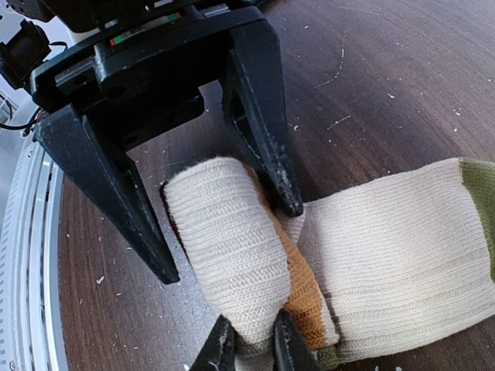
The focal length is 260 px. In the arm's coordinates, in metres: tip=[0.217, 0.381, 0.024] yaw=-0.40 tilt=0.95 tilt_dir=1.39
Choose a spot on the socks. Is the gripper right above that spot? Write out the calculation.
Socks: at (232, 255)
Where the gripper would land: (255, 324)
Gap right in the picture ≈ 0.001 m
Gap up in the picture ≈ 0.022 m
Picture right, in the arm's axes = (cos(yaw), sin(yaw)) = (cos(-0.40), sin(-0.40)) = (0.921, -0.389)
Picture up, in the arm's axes = (-sin(yaw), cos(yaw)) = (0.389, 0.921)
Move = gap right · picture right + gap up · picture up = 0.001 · (0.921, -0.389) + 0.022 · (0.389, 0.921) = (0.009, 0.020) m
Target = tip + move = (0.217, 0.381) + (0.009, 0.020) = (0.226, 0.401) m
Distance to move = √(0.009² + 0.020²) = 0.022 m
Lined up (within 0.02 m)? 0.022 ≥ 0.02, so no
